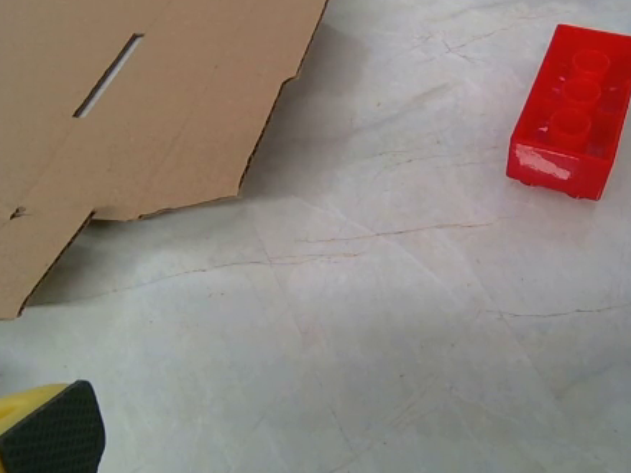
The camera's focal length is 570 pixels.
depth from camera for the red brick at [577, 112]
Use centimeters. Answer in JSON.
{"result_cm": 17.5}
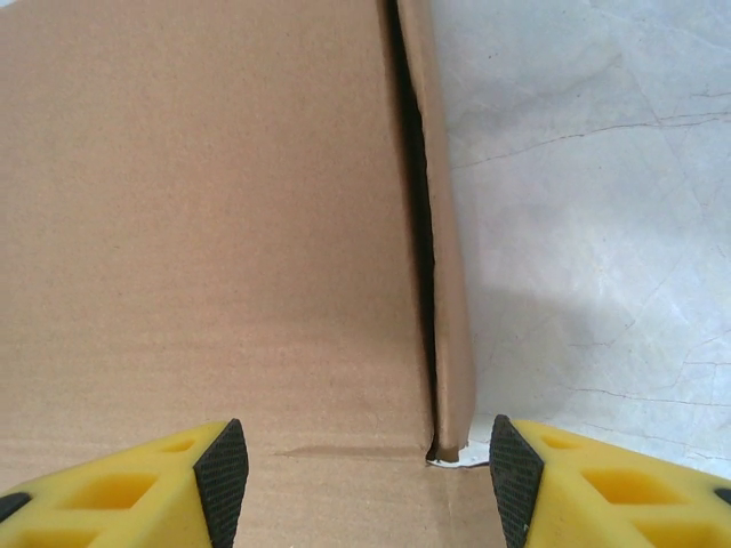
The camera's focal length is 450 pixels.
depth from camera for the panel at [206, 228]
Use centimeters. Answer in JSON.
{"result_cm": 19.2}
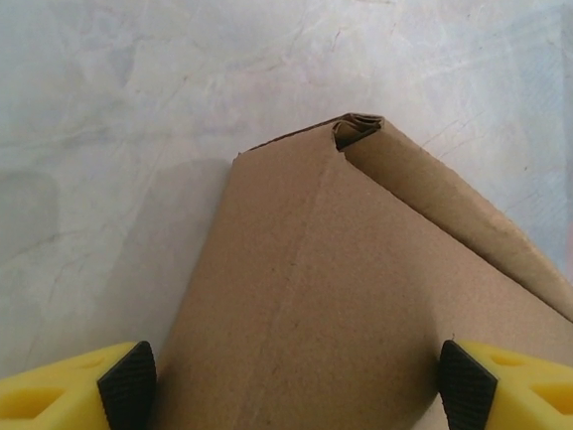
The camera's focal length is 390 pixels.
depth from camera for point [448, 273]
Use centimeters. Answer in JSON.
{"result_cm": 9.9}
